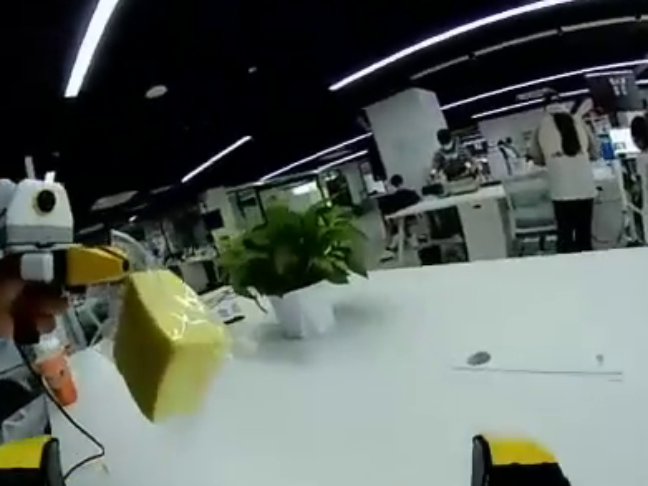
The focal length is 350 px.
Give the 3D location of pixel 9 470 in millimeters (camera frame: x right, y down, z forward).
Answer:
(-78, 56, 46)

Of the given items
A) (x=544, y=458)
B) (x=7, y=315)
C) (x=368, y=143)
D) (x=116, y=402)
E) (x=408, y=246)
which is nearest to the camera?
(x=544, y=458)

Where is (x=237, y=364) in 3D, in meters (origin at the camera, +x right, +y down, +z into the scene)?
(-0.201, 0.286, 0.774)

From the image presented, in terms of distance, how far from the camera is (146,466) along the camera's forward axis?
1.343 feet

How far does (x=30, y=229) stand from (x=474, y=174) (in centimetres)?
417.4

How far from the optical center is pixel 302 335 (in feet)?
2.713

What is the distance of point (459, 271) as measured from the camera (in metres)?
1.038

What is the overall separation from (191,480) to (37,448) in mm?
415

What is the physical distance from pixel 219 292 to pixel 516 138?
5.674 meters

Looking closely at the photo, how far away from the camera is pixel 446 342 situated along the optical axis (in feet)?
2.012

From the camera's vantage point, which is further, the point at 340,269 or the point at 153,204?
the point at 153,204

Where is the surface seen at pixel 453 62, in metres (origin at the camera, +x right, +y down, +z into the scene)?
(1.987, -2.691, 4.436)

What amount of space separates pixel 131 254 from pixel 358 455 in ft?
1.160

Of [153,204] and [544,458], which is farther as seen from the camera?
[153,204]

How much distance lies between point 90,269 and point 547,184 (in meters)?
2.779

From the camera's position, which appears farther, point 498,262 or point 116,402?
point 498,262

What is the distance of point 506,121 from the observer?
533.2 centimetres

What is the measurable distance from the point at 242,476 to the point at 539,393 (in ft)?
1.366

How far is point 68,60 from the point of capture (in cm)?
189.4

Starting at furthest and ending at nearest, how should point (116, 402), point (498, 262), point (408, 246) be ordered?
point (408, 246) > point (498, 262) > point (116, 402)

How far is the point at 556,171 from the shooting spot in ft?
6.847

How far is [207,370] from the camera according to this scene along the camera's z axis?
0.185m

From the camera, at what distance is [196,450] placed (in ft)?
1.461
